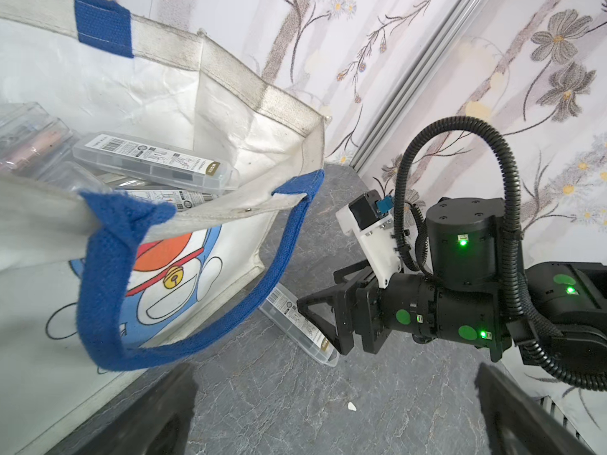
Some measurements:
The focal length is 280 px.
Determine the left-right offset of the blue handle at pixel x=126, y=215 from the fingertips. (in cm)
7.6 centimeters to the left
Left/right offset of the canvas bag at pixel x=32, y=43 with respect to the end effector, in cm?
23.7 centimeters to the left
What vertical correction in the tool frame aligns the tool tip with the blue handle at pixel x=126, y=215, in cm?
4.2 centimeters up
